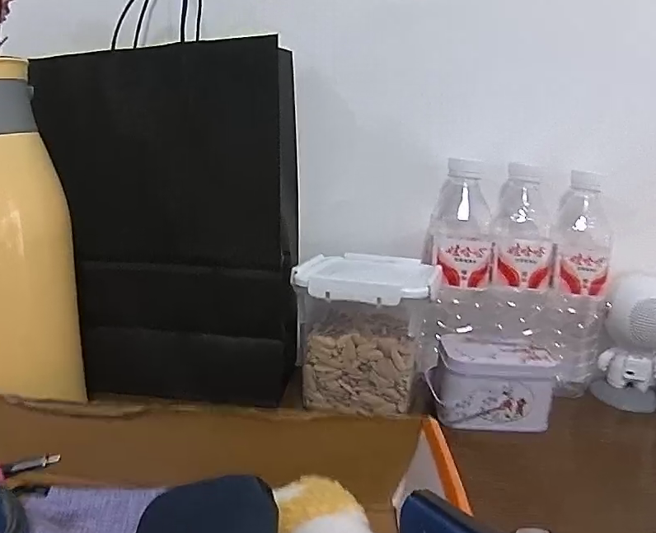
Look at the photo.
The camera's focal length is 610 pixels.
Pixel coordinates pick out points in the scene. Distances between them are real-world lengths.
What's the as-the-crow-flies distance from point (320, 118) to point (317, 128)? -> 11 mm
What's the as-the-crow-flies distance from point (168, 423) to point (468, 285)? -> 325 mm
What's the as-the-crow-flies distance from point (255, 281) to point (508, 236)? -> 249 mm
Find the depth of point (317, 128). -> 612 mm
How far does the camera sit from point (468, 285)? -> 578 mm
